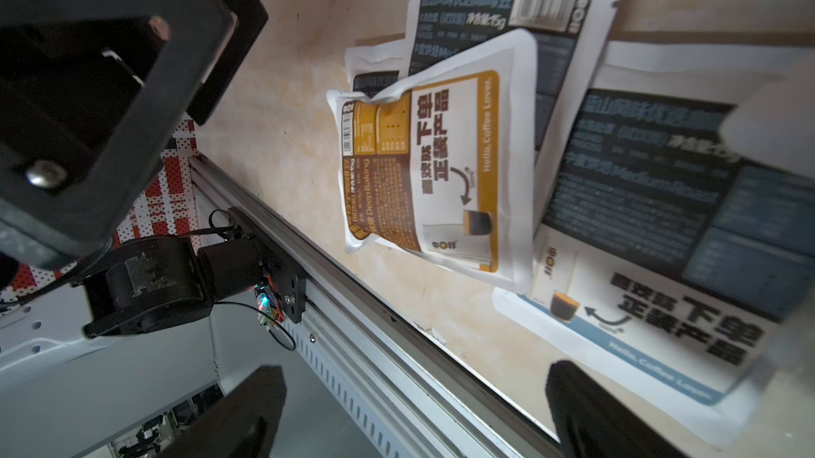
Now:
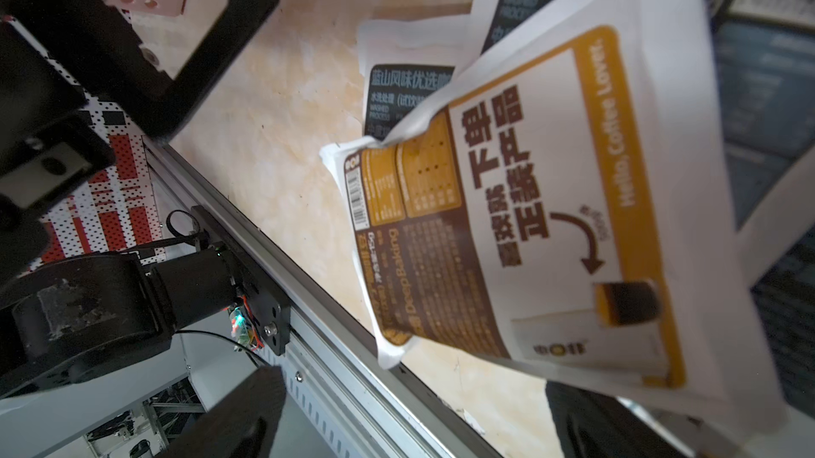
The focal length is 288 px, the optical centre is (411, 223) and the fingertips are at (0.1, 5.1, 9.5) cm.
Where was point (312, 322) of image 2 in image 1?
[323, 288]
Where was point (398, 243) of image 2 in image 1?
[368, 169]
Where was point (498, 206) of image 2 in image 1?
[426, 158]
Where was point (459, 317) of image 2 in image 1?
[396, 220]
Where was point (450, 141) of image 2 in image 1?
[408, 111]
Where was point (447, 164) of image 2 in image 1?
[404, 126]
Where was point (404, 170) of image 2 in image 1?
[379, 122]
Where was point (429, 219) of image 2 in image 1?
[388, 157]
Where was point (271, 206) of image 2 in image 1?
[291, 195]
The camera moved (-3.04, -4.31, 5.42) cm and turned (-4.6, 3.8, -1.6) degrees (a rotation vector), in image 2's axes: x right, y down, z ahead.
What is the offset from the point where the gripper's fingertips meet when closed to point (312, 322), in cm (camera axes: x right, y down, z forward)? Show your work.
Match in image 1: (323, 288)
Lens distortion: small
Corrected for the turn = (323, 288) rotated by (4.6, -3.8, 1.6) degrees = (302, 263)
Parallax in y = 263 - 322 = -59 px
Pixels from centre = 263 - 223 = 40 px
Depth = (focal length * move down - pixels from centre * move ahead) / parallax = (288 * (-4.31) - 40 * 5.42) / (-59) = (-1241.28 - 216.8) / (-59) = -1458.08 / (-59) = 24.7 cm
Right of the camera ≈ -8.6 cm
Down from the camera ≈ 8.0 cm
Offset = (right, down, depth) - fingertips = (-8.6, 8.0, 24.7) - (0.1, 5.1, 9.5) = (-8.7, 2.9, 15.2) cm
Is that point where the fingertips would close? no
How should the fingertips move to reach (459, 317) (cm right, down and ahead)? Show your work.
Match in image 1: (396, 220)
Lens distortion: small
Corrected for the turn = (396, 220) rotated by (4.6, -3.8, 1.6) degrees = (377, 196)
Parallax in y = 196 - 317 = -121 px
Pixels from centre = 196 - 223 = -27 px
Depth = (focal length * move down - pixels from centre * move ahead) / parallax = (288 * (-4.31) - (-27) * 5.42) / (-121) = (-1241.28 - (-146.34)) / (-121) = -1094.94 / (-121) = 9.0 cm
Right of the camera = (x - centre x) * depth / focal length = (459 - 411) * 9.0 / 288 = 1.5 cm
Down from the camera = (y - centre y) * depth / focal length = (317 - 223) * 9.0 / 288 = 2.9 cm
Offset = (right, down, depth) - fingertips = (1.5, 2.9, 9.0) - (0.1, 5.1, 9.5) = (1.4, -2.2, -0.5) cm
Is that point where the fingertips would close? no
